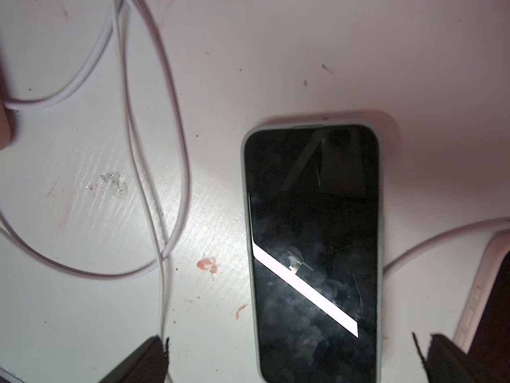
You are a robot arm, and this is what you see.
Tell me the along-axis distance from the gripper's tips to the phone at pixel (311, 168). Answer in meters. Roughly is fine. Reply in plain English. The forward distance from the fingertips along the approach axis to the phone at pixel (311, 168) is 0.07 m.
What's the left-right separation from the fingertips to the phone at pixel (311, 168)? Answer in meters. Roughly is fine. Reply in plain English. For the fingers to line up with the phone at pixel (311, 168), the hand should shift 0.01 m to the right.
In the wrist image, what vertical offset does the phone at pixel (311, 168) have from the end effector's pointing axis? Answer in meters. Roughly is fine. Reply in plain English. In the gripper frame, the phone at pixel (311, 168)'s up/down displacement from the approach line is 0.04 m up.
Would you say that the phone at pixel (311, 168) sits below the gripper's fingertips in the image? No.
